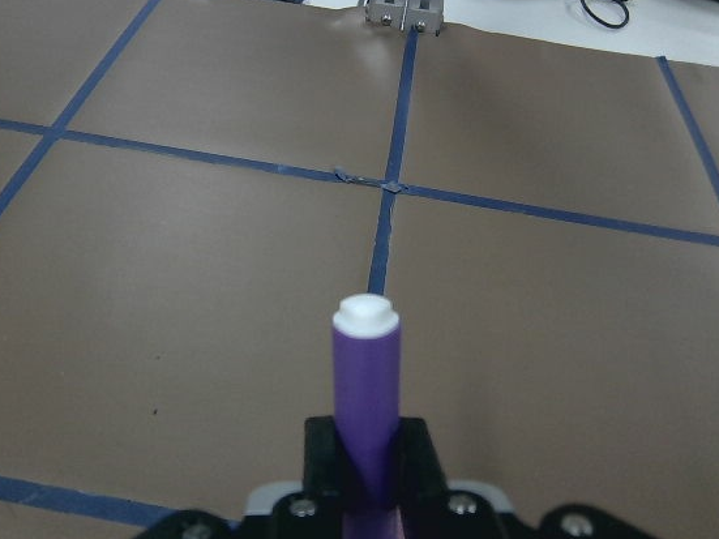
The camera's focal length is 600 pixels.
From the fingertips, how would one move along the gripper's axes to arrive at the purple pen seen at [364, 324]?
Looks like 0.2cm left, 4.1cm up and 2.1cm back.
